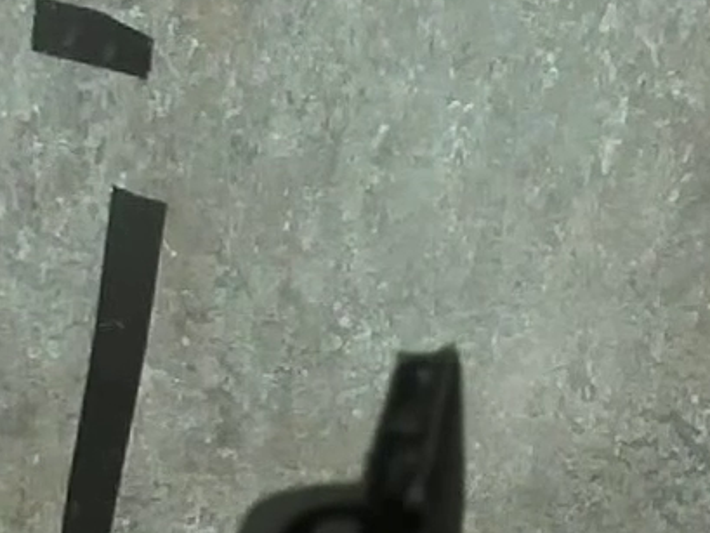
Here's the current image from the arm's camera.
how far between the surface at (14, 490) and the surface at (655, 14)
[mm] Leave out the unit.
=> 801
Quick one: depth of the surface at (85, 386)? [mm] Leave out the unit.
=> 1279
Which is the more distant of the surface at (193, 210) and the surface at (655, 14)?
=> surface at (193, 210)
